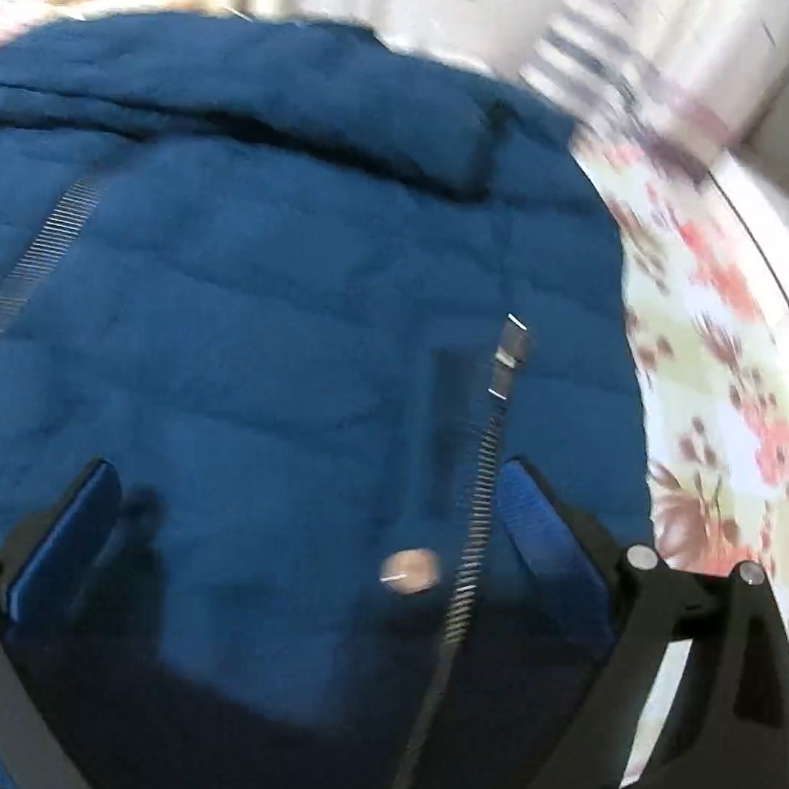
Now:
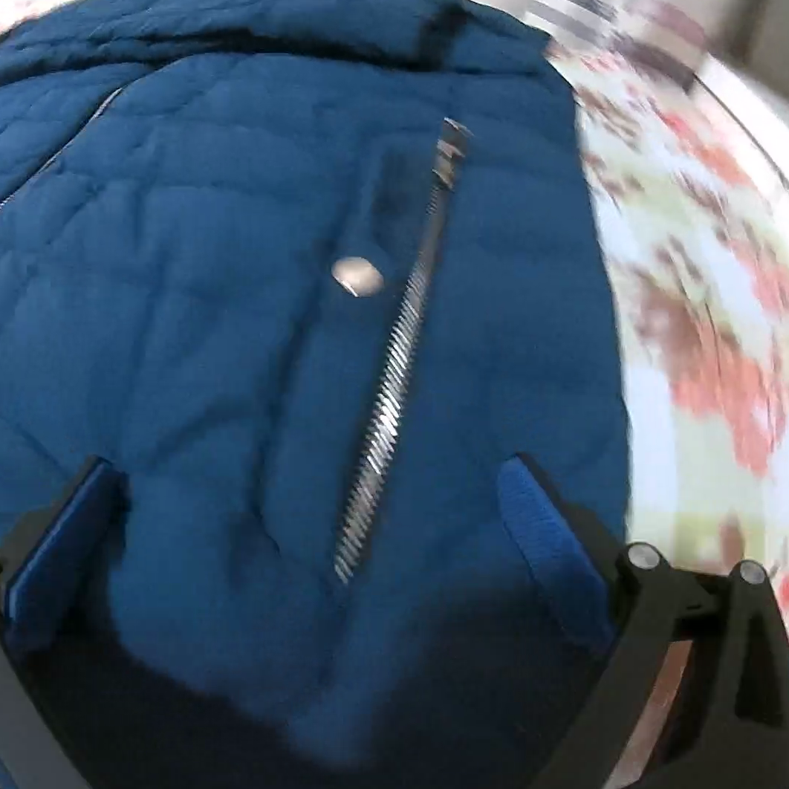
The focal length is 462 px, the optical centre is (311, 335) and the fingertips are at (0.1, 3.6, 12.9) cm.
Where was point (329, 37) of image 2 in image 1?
[360, 146]
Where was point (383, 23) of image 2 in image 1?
[426, 134]
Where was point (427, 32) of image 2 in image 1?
[475, 150]
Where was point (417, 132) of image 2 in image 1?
[470, 317]
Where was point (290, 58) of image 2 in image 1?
[306, 164]
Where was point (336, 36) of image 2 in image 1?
[369, 146]
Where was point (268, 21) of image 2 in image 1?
[285, 111]
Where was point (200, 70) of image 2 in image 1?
[193, 170]
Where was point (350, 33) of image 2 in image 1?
[388, 145]
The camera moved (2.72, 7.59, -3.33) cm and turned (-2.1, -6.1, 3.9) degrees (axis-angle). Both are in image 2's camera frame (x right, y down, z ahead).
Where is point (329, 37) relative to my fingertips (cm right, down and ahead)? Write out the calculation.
Match in image 1: (360, 146)
Lens distortion: too large to triangulate
Depth ≈ 23.5 cm
Right of the camera ≈ 1.1 cm
Down from the camera ≈ -17.9 cm
From the fingertips = (right, down, depth) - fingertips = (1.1, -17.9, 23.5) - (0.1, 3.6, 12.9) = (1.0, -21.5, 10.6) cm
Between the fingers? no
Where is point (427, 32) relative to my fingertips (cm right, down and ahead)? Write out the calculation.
Match in image 1: (475, 150)
Lens distortion: too large to triangulate
Depth ≈ 23.2 cm
Right of the camera ≈ 7.2 cm
Down from the camera ≈ -18.6 cm
From the fingertips = (right, down, depth) - fingertips = (7.2, -18.6, 23.2) - (0.1, 3.6, 12.9) = (7.1, -22.2, 10.3) cm
Between the fingers? no
